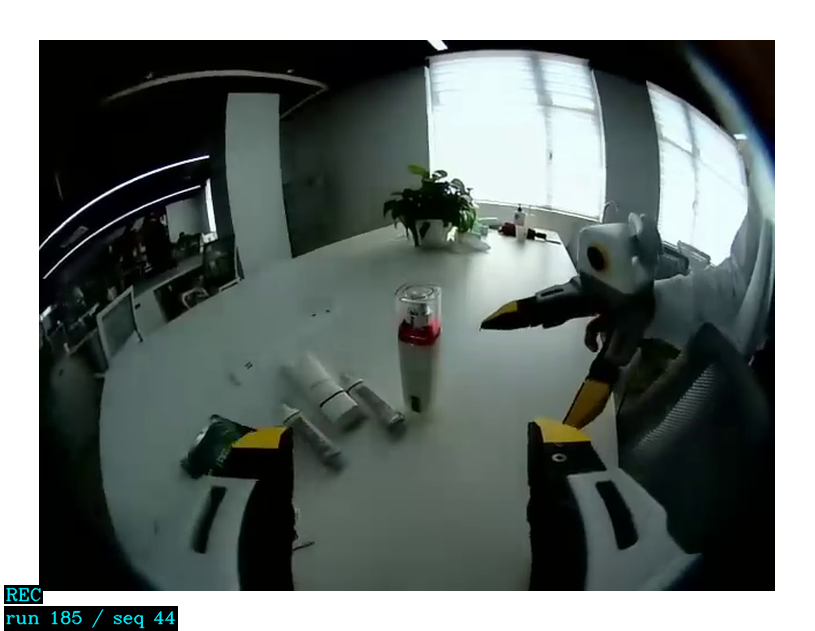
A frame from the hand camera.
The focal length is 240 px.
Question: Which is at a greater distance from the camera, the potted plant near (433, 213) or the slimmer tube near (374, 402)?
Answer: The potted plant is deeper.

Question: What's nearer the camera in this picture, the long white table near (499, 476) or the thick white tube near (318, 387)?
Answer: That would be the long white table.

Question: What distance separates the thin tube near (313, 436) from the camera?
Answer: I'd estimate 0.233 m.

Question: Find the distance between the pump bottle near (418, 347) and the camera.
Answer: 0.231 m, roughly.

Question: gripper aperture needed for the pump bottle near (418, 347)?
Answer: roughly 0.039 m

